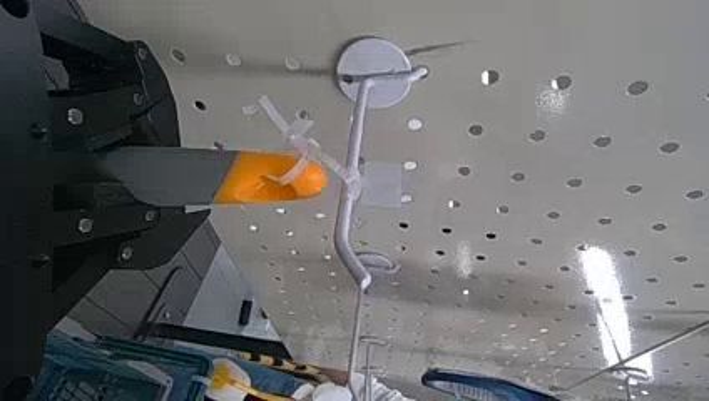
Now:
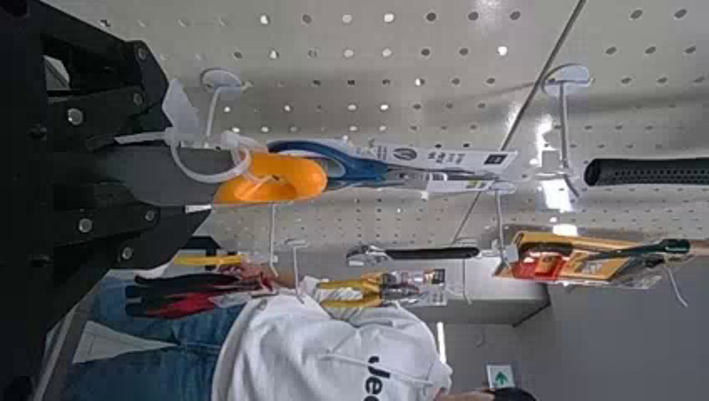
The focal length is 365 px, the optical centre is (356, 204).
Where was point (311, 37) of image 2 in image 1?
[488, 248]
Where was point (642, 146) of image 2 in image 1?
out of view
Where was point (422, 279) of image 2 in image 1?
out of view
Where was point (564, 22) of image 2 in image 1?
out of view
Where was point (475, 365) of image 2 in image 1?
out of view
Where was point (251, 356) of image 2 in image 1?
out of view
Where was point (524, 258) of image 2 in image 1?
out of view
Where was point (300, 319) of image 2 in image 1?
out of view
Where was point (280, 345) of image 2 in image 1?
out of view
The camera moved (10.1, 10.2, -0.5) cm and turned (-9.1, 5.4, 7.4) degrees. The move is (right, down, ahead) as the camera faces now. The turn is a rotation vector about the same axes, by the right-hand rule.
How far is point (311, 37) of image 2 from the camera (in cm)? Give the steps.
In image 1: (488, 248)
Lens distortion: small
With the camera's turn undone = (488, 248) rotated by (9.1, -5.4, -7.4) degrees = (451, 175)
Shift in x = 451 − 311 = 140 px
Pixels from centre = 451 − 356 = 95 px
Depth = (focal length × move right − pixels from centre × move ahead) ÷ shift = (365 × 10.1 − 95 × (-0.5)) ÷ 140 = (3686.5 − (-47.5)) ÷ 140 = 3734 ÷ 140 = 26.7 cm
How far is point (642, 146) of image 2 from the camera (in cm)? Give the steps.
In image 1: out of view, so can't triangulate
Estimated depth ≈ 36.9 cm
